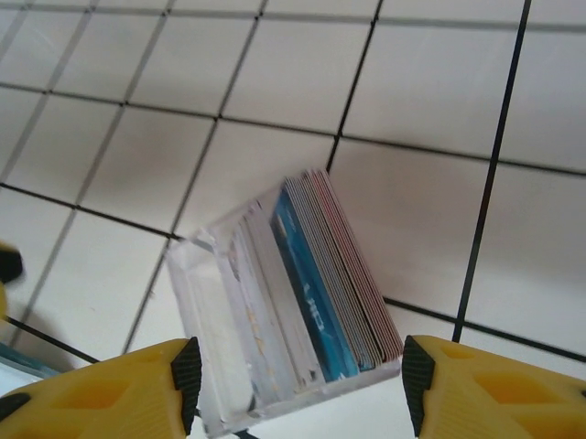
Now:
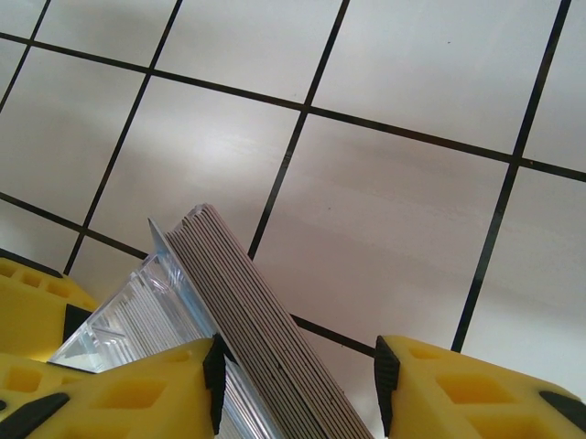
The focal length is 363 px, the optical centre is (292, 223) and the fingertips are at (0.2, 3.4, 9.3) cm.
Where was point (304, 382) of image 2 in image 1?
[359, 285]
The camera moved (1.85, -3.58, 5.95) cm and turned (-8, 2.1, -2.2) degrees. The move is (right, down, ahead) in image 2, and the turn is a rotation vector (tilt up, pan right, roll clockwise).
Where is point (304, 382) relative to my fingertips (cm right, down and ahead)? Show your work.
Match in image 1: (359, 285)
Lens distortion: small
With the camera's turn undone = (359, 285) rotated by (8, -2.1, 2.2) degrees = (343, 236)
Shift in y = 236 - 382 = -146 px
Pixels from centre = 236 - 223 = 13 px
Depth = (focal length * move down - pixels from centre * move ahead) / shift = (363 * (-3.58) - 13 * 5.95) / (-146) = (-1299.54 - 77.35) / (-146) = -1376.89 / (-146) = 9.4 cm
Right of the camera = (x - centre x) * depth / focal length = (304 - 292) * 9.4 / 363 = 0.3 cm
Down from the camera = (y - centre y) * depth / focal length = (382 - 223) * 9.4 / 363 = 4.1 cm
From the fingertips = (right, down, depth) - fingertips = (0.3, 4.1, 9.4) - (0.2, 3.4, 9.3) = (0.1, 0.7, 0.1) cm
Between the fingers? yes
